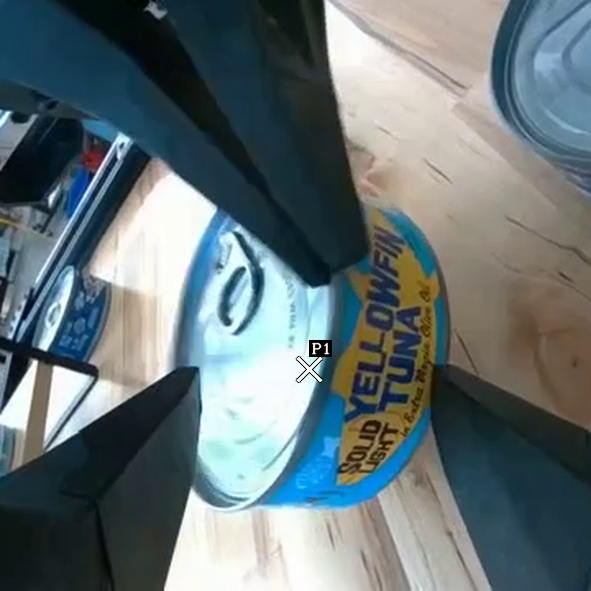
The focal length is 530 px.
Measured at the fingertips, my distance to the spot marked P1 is 0.7 in.
